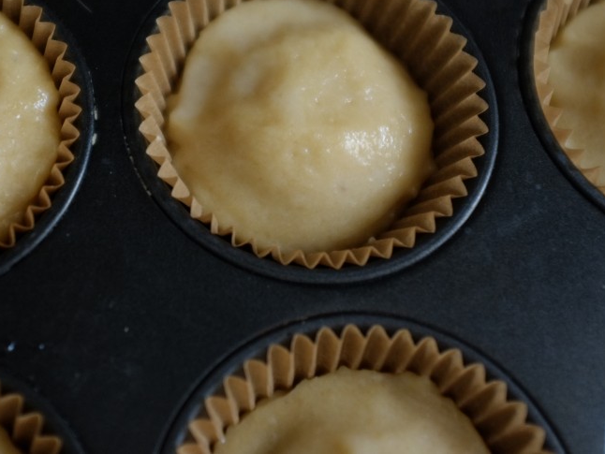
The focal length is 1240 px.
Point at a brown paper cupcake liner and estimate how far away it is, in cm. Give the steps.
Pixel: (386, 26)
Edges: (164, 15), (483, 150)
Apparent size = sqrt((483 - 164)^2 + (150 - 15)^2) = 346 px
True size: about 6.8 cm
Depth = focal length * true size / apparent size = 1240 * 6.8 / 346 = 24.4 cm
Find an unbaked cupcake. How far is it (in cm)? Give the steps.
Pixel: (303, 195)
Edges: (142, 59), (481, 153)
Apparent size = sqrt((481 - 142)^2 + (153 - 59)^2) = 352 px
True size: about 6.8 cm
Depth = focal length * true size / apparent size = 1240 * 6.8 / 352 = 24.0 cm
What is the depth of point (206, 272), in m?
0.219
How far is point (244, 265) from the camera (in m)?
0.220
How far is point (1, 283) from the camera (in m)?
0.216
